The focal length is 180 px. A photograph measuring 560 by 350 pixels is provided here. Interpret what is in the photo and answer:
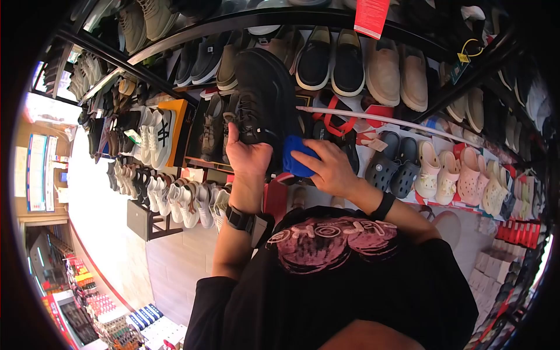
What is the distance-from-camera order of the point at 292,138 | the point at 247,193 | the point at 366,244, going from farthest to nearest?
the point at 292,138 → the point at 247,193 → the point at 366,244

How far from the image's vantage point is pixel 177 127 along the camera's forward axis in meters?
0.674

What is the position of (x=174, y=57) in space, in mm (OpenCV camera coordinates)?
(-553, -599, 591)

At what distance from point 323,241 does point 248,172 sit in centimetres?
17.0

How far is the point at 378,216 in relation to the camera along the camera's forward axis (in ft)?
1.068

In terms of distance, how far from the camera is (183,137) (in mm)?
741

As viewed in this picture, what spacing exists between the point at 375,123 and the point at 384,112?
0.065m

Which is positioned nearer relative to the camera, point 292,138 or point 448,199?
point 292,138

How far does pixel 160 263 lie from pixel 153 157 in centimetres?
158.8

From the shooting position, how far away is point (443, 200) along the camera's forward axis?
0.577 m

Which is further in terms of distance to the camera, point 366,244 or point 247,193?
point 247,193

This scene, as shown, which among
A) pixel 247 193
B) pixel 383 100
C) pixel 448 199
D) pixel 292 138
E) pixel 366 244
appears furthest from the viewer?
pixel 448 199

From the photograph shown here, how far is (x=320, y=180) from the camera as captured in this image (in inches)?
13.49

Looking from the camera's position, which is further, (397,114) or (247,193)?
(397,114)

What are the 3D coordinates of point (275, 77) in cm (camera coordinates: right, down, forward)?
(-2.2, -18.7, 29.2)

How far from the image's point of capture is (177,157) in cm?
72.8

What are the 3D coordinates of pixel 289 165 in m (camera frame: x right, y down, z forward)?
(0.003, -0.026, 0.336)

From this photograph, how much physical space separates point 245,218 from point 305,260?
150 mm

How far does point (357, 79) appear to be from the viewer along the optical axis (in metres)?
0.427

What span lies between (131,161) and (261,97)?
56.64 inches

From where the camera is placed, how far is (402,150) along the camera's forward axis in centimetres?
61.5

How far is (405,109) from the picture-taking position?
1.915ft

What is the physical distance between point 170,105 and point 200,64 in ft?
1.047
